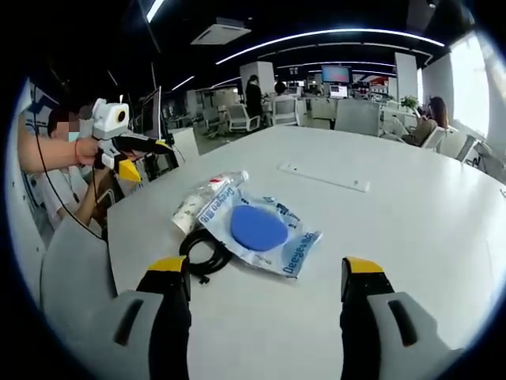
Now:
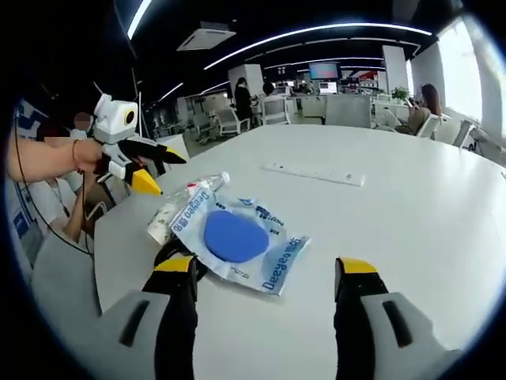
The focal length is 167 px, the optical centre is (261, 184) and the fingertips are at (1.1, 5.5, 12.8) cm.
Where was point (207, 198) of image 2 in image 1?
[232, 193]
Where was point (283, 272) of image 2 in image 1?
[300, 259]
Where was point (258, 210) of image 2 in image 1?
[279, 207]
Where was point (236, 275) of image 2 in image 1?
[259, 261]
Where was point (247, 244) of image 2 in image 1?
[269, 235]
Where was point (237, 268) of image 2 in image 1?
[261, 256]
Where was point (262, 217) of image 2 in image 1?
[282, 213]
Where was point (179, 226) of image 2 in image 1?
[206, 218]
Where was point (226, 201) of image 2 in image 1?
[250, 197]
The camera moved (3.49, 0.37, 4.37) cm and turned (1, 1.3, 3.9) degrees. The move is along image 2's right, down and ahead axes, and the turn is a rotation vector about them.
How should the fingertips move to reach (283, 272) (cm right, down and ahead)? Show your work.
Match in image 1: (300, 259)
Lens distortion: too large to triangulate
Depth ~ 18.7 cm
Right of the camera ~ 2.8 cm
Down from the camera ~ 10.9 cm
Offset = (right, down, depth) - fingertips = (2.8, 10.9, 18.7) - (1.1, 5.5, 12.8) = (1.7, 5.4, 5.9) cm
Between the fingers? no
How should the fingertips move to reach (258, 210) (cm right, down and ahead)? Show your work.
Match in image 1: (279, 207)
Lens distortion: small
Without the rotation = (279, 207) rotated by (-1, -1.3, -3.9) degrees = (277, 209)
Shift in x = 277 - 258 = 19 px
Pixels from centre = 277 - 261 = 16 px
Depth = (focal length * move right - pixels from centre * move ahead) / shift = (167 * 3.49 - 16 * 4.37) / 19 = (582.83 - 69.92) / 19 = 512.91 / 19 = 27.0 cm
Right of the camera = (x - centre x) * depth / focal length = (258 - 261) * 27.0 / 167 = -0.5 cm
Down from the camera = (y - centre y) * depth / focal length = (210 - 184) * 27.0 / 167 = 4.2 cm
Offset = (right, down, depth) - fingertips = (-0.5, 4.2, 27.0) - (1.1, 5.5, 12.8) = (-1.6, -1.3, 14.2) cm
Between the fingers? no
